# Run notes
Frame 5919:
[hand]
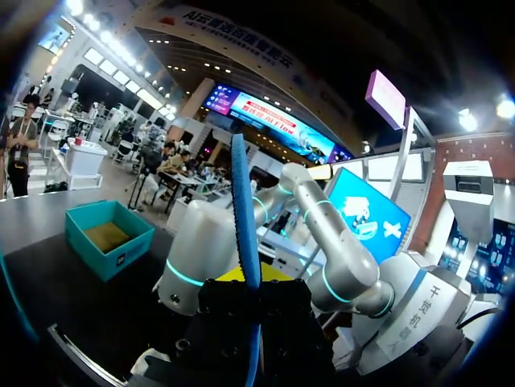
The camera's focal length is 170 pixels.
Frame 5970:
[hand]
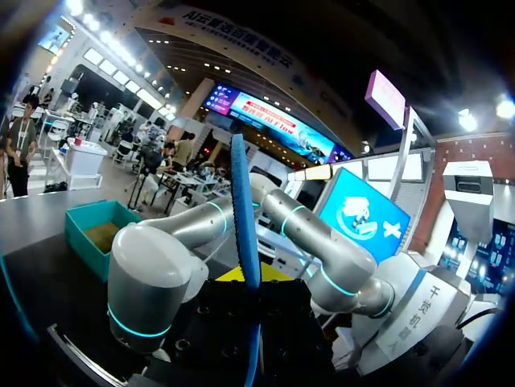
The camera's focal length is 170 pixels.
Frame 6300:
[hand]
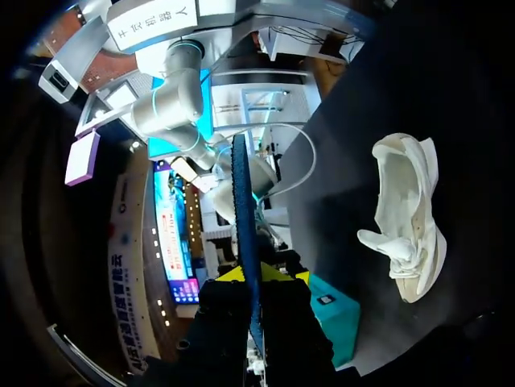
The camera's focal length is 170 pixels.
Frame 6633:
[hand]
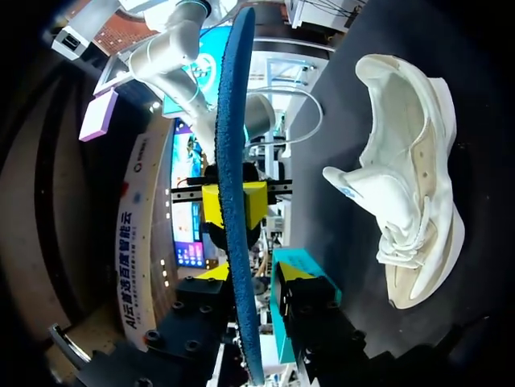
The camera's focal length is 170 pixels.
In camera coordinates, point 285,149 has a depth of 3.25 m.
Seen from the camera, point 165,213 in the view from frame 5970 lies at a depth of 2.92 m.
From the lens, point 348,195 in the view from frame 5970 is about 1.41 m away.
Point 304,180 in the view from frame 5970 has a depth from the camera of 6.73 m.
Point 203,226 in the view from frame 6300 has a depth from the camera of 6.82 m.
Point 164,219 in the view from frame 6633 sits 6.17 m from the camera.
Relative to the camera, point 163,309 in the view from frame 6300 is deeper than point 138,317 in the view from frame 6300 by 1.10 m.
